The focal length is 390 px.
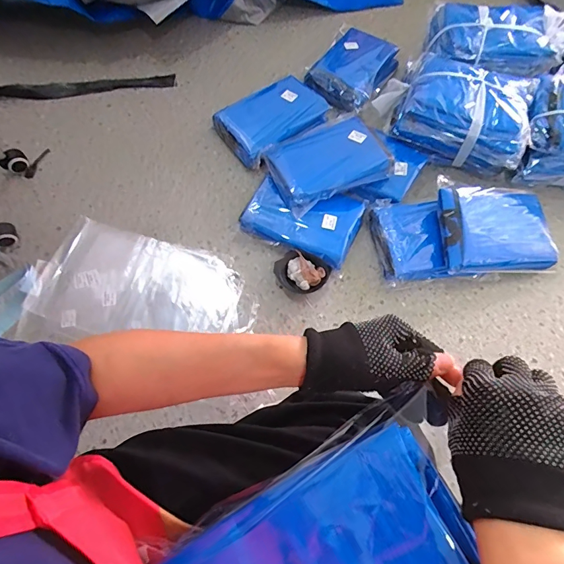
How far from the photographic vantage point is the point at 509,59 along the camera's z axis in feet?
3.400

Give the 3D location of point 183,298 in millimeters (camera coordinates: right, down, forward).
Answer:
(-227, 38, 908)

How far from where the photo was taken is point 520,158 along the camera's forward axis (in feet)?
3.148

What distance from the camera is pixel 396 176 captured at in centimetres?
99.2

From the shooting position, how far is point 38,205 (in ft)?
3.263

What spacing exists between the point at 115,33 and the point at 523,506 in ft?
4.610

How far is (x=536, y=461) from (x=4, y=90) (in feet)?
4.748

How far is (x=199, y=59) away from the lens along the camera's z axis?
122.6 cm

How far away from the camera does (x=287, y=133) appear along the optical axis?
102.2cm

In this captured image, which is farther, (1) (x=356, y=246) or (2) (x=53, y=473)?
(1) (x=356, y=246)

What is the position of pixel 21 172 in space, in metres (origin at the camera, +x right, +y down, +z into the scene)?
(-0.672, -0.282, 1.011)

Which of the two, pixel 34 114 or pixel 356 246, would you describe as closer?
pixel 356 246

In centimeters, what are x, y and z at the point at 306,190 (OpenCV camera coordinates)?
(5.6, -21.4, 91.7)

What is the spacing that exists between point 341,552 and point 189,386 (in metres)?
0.173

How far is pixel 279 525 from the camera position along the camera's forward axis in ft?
1.006

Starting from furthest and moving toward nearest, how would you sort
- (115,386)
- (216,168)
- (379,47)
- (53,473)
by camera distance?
1. (379,47)
2. (216,168)
3. (115,386)
4. (53,473)

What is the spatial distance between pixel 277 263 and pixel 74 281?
1.544 feet

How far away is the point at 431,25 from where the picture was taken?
3.692ft

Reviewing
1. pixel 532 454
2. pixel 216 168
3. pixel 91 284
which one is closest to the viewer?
pixel 532 454

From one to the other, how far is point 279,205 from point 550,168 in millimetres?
703

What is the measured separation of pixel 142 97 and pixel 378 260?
0.833 m

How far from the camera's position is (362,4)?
4.439 feet

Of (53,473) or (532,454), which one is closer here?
(532,454)
